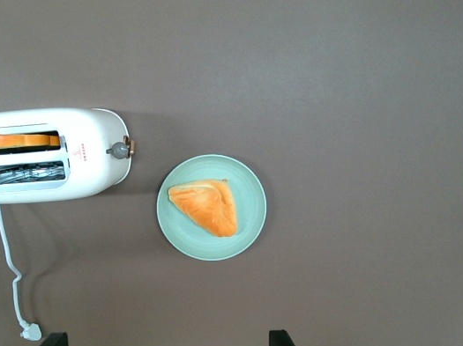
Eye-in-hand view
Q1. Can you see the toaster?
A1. yep

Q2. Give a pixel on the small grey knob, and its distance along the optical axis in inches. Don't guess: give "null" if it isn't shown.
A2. (x=120, y=150), 19 inches

